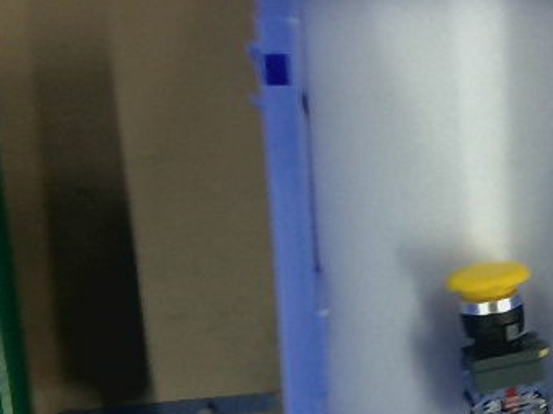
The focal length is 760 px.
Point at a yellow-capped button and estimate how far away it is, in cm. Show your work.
Position in the image: (483, 283)
Edge pixels: (448, 281), (524, 281)
Size in the image = 524 - 448 = 76 px
Physical size ≈ 3.4 cm
Depth = focal length · physical size / size in the image = 760 · 3.4 / 76 = 34.0 cm
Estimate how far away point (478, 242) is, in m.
0.365
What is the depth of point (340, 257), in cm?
35.9
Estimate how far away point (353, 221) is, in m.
0.359
